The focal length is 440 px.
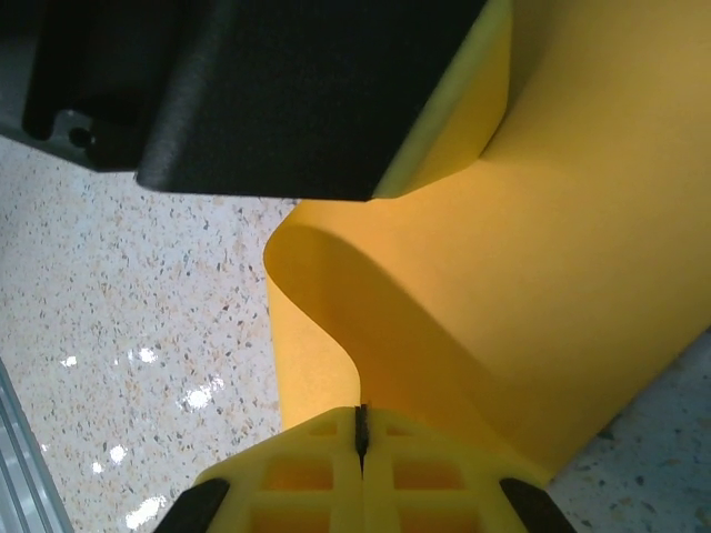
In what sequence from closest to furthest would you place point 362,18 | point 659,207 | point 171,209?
point 362,18
point 659,207
point 171,209

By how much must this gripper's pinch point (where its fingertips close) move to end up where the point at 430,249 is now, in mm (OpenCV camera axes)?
(17, -40, 16)

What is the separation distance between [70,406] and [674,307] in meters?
0.27

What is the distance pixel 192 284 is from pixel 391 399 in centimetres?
9.5

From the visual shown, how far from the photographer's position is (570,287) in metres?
0.09

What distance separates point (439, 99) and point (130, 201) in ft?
0.57

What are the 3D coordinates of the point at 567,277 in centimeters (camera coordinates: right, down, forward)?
(4.4, 0.1, 9.0)

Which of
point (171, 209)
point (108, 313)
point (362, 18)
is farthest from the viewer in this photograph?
point (108, 313)

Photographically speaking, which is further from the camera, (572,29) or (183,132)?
(572,29)

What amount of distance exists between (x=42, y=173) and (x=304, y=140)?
0.27 m

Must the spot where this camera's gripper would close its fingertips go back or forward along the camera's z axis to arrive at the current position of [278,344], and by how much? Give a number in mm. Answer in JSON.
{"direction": "forward", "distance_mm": 44}

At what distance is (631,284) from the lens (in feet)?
0.27

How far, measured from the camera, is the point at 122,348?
0.20m

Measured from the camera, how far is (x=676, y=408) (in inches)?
3.15

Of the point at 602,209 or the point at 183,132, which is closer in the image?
the point at 183,132

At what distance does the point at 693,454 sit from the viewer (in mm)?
79

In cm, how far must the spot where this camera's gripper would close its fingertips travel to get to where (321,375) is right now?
3.3

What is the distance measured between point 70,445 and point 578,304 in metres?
0.27

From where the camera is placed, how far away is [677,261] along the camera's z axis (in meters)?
0.08

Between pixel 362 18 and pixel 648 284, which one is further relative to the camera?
pixel 648 284

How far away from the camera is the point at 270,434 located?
14.3cm

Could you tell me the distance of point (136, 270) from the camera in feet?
0.64

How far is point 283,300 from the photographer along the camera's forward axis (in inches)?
5.19

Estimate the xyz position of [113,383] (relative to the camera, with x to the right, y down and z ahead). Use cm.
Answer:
(-11.6, 5.4, 20.6)

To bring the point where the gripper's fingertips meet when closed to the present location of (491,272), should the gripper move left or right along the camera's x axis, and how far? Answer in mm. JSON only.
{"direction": "right", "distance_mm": 30}

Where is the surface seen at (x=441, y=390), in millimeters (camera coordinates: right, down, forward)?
(21, 29, 107)

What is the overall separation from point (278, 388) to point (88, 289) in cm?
14.2
